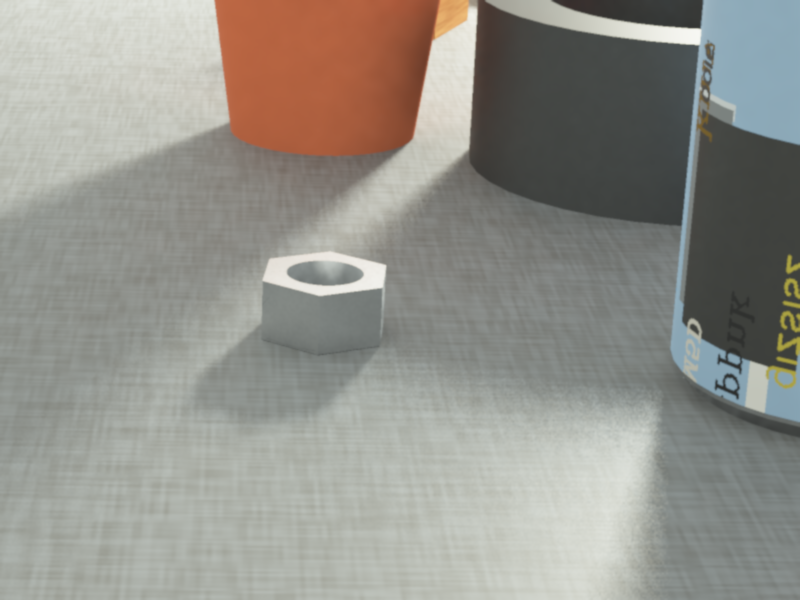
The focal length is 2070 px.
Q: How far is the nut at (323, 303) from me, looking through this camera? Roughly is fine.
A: 434 mm
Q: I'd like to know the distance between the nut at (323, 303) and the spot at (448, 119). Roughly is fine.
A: 205 mm
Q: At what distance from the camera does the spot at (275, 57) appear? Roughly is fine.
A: 574 mm
